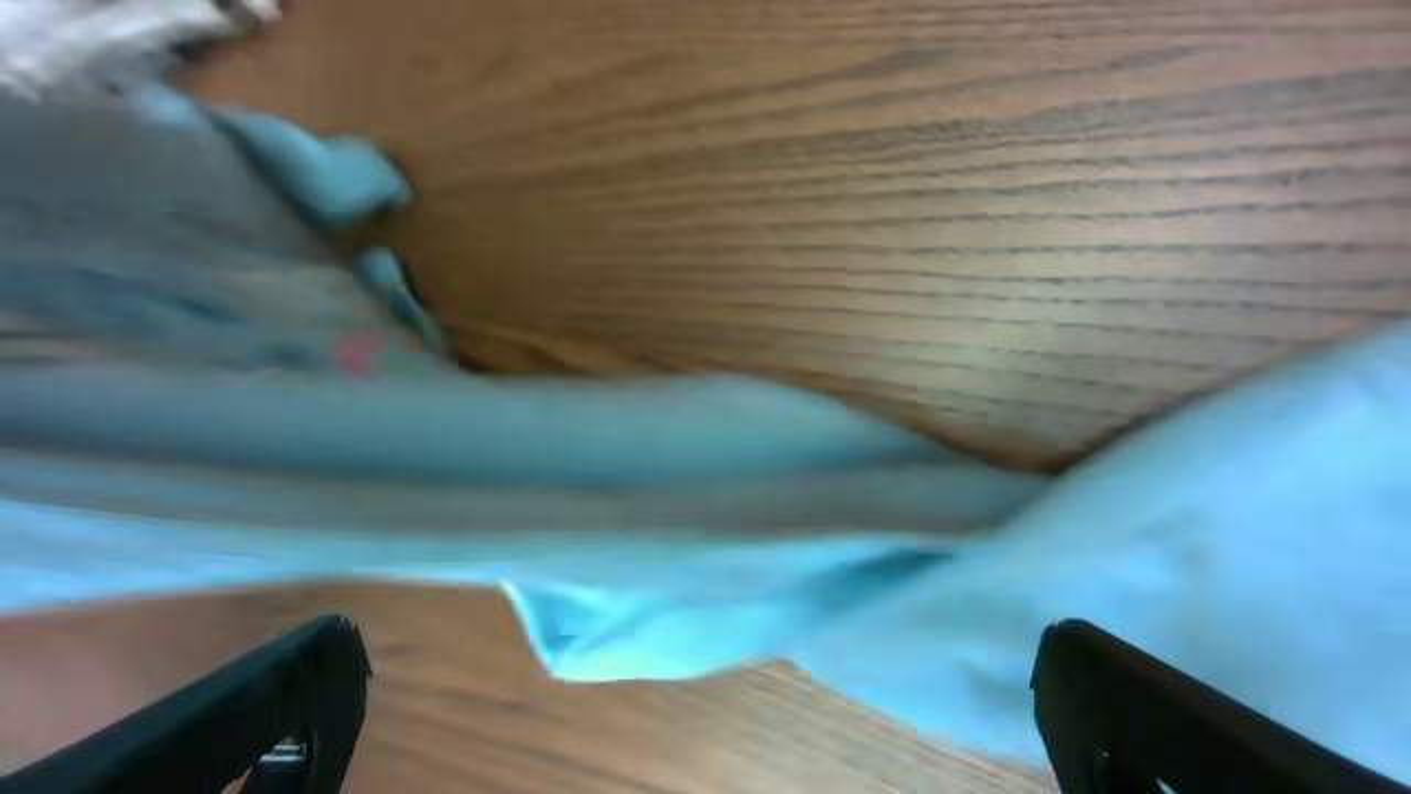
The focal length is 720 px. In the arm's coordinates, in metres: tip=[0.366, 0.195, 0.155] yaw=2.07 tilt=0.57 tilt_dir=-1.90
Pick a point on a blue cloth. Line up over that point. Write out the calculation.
Blue cloth: at (713, 526)
Spot straight below the gripper: (886, 497)
Error right in the image ≈ -0.051 m
Error up in the image ≈ -0.010 m
Image right, in the arm's axes = (cos(yaw), sin(yaw)) = (cos(2.07), sin(2.07)) = (-0.479, 0.878)
Image up, in the arm's axes = (-sin(yaw), cos(yaw)) = (-0.878, -0.479)
Move = error right × image right + error up × image up = -0.051 × (-0.479, 0.878) + (-0.010) × (-0.878, -0.479) = (0.033, -0.040) m
Target = tip + move = (0.366, 0.195) + (0.033, -0.040) = (0.399, 0.155) m
Length of the move = √(0.033² + (-0.040)²) = 0.052 m
Lined up to begin with (within 0.02 m)? 0.052 ≥ 0.02, so no
